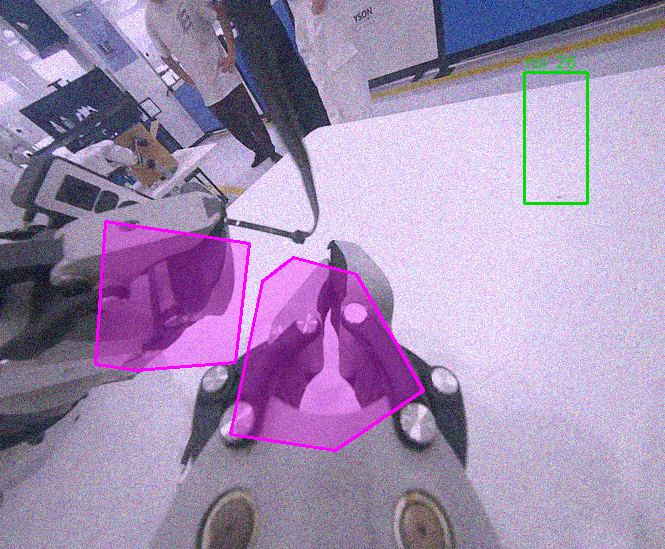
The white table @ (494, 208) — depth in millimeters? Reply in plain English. The distance between the camera and the white table @ (494, 208) comes out to 239 mm.
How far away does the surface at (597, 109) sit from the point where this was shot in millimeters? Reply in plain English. The estimated depth of the surface at (597, 109) from the camera is 260 mm.
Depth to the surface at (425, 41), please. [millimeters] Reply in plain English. The distance between the lens and the surface at (425, 41) is 1861 mm.
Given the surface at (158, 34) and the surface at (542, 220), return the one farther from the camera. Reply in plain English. Given the surface at (158, 34) and the surface at (542, 220), the farther one from the lens is the surface at (158, 34).
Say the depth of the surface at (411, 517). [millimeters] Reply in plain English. From the lens, the surface at (411, 517) is about 44 mm away.
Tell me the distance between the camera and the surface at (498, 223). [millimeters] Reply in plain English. The distance from the camera to the surface at (498, 223) is 226 mm.
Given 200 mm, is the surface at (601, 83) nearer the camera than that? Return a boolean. false
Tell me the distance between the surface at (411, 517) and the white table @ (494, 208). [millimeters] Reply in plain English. The estimated distance from the white table @ (494, 208) to the surface at (411, 517) is 263 mm.
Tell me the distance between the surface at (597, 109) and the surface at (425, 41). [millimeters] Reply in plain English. In the real scene, the surface at (597, 109) and the surface at (425, 41) are separated by 2279 mm, point to point.
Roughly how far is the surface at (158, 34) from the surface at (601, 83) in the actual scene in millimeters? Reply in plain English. Between the surface at (158, 34) and the surface at (601, 83), the distance is 2293 mm.
